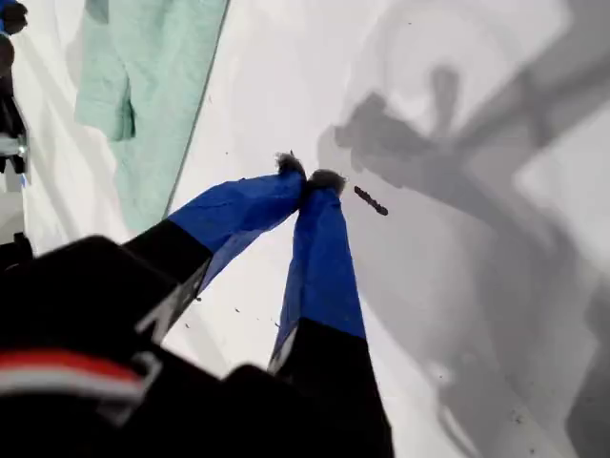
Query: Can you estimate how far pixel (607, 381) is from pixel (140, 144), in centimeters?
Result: 26.3 centimeters.
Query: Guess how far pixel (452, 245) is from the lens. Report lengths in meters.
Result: 0.132 meters.
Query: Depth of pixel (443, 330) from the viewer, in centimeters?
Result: 14.3 centimeters.
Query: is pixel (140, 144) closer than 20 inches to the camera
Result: Yes.
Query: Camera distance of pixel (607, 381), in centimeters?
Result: 11.0 centimeters.
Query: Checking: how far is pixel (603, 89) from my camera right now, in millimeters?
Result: 94 millimeters.
